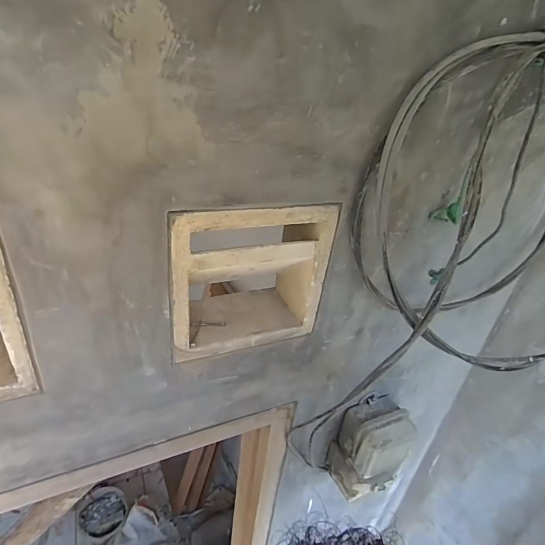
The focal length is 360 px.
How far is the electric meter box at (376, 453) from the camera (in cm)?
70.3
